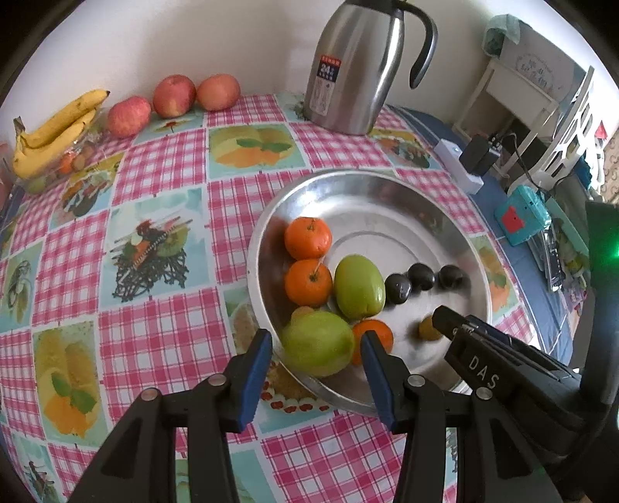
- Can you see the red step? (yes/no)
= No.
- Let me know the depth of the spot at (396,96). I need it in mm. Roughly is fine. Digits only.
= 435
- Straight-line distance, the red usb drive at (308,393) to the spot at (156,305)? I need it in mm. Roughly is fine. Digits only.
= No red usb drive in this image.
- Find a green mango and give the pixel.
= (360,286)
